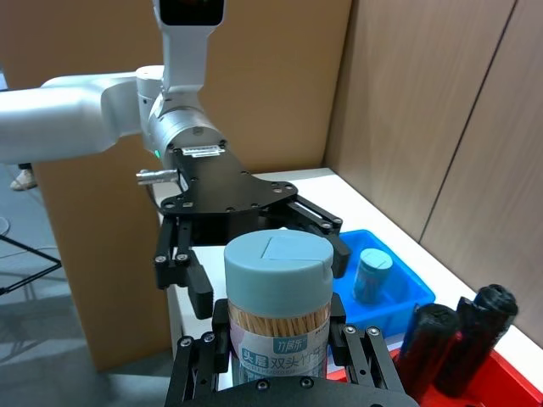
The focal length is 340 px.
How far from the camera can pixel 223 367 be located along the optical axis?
139mm

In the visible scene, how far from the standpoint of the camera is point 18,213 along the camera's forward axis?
1686 millimetres

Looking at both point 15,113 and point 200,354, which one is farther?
point 15,113

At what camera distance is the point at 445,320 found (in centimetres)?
31.0

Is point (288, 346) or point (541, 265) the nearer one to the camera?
point (288, 346)

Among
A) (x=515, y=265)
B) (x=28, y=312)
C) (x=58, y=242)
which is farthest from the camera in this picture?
(x=28, y=312)

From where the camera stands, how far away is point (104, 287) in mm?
870

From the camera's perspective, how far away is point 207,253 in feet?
2.006

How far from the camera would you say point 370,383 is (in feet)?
0.392

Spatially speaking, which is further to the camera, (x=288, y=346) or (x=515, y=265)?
(x=515, y=265)

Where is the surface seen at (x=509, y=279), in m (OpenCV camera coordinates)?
(0.387, 0.122, 0.534)

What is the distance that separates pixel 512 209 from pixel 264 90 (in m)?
0.561

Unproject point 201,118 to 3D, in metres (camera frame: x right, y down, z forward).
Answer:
(-0.058, -0.072, 0.281)

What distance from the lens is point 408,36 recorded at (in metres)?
0.653

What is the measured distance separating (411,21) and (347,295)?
0.534m

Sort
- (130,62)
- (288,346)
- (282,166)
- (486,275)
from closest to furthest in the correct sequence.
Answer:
(288,346) → (486,275) → (130,62) → (282,166)

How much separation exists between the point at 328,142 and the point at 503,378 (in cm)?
69.4

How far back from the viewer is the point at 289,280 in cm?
11.8

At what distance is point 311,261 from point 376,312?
1.178ft

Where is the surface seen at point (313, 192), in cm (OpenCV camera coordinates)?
(10.9, -2.8, 84.3)

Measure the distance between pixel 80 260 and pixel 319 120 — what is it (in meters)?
0.705

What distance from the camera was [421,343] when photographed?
31.9 cm

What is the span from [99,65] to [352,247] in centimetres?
58.4
